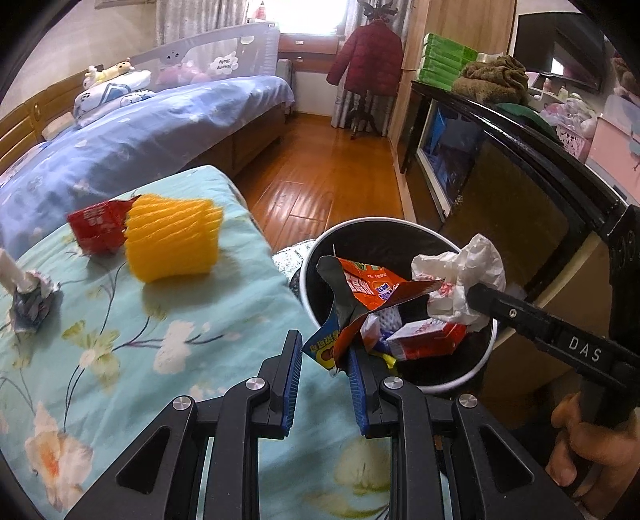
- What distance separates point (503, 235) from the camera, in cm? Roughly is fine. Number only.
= 34
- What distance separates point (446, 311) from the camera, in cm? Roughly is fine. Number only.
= 16
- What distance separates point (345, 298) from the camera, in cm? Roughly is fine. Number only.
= 10
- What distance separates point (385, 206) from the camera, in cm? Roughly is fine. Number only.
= 118
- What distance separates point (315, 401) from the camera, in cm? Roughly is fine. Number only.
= 13
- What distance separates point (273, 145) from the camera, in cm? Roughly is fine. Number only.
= 156
